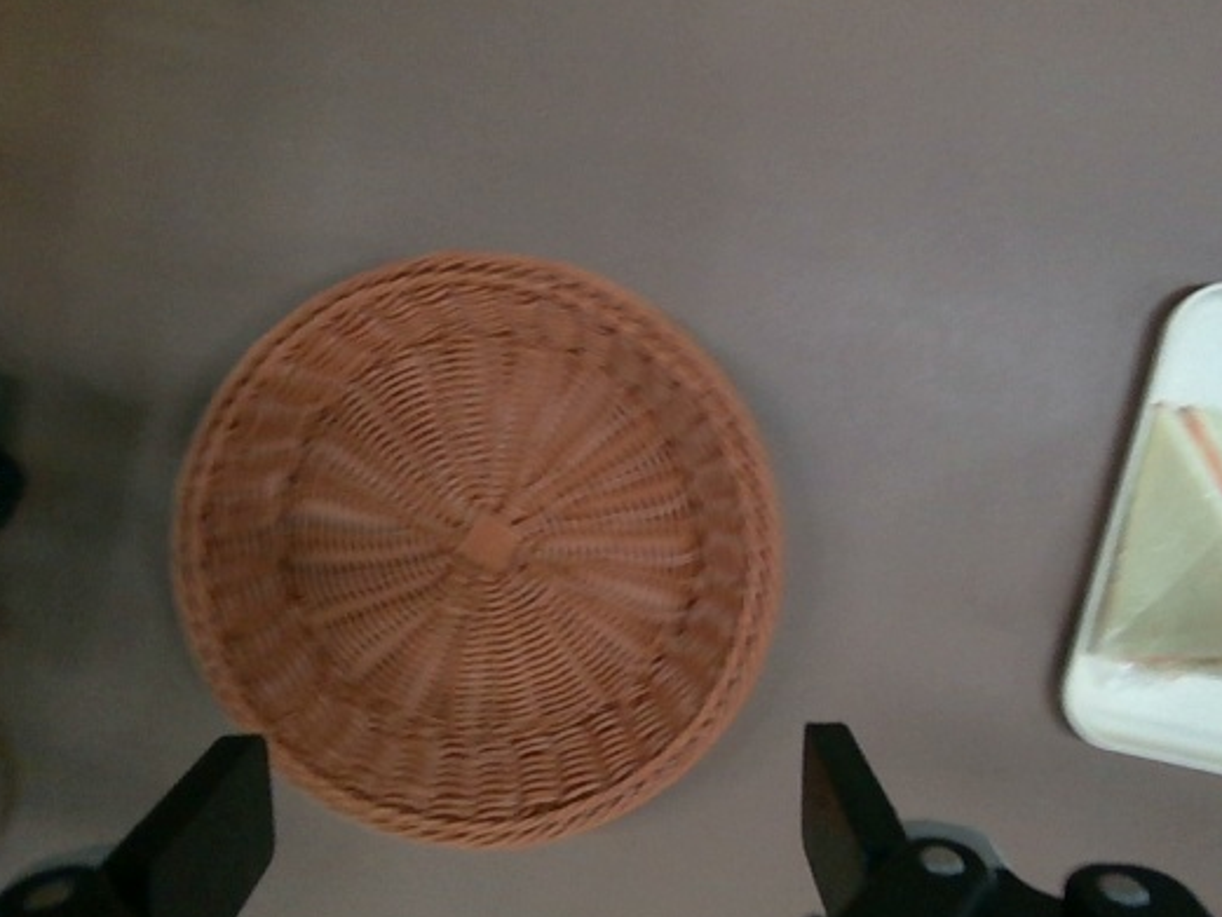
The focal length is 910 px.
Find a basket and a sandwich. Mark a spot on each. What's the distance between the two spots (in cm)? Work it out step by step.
Basket: pixel (477, 549), depth ~ 48.1 cm
Sandwich: pixel (1211, 592), depth ~ 45.9 cm
Gap in the image plane ~ 37.7 cm
Depth gap = 48.1 - 45.9 = 2.2 cm
Total distance = sqrt(gap in the image plane**2 + depth gap**2) = sqrt(37.7**2 + 2.2**2) = 37.8 cm
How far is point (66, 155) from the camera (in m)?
0.467
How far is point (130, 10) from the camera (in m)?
0.462
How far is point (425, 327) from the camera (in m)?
0.452
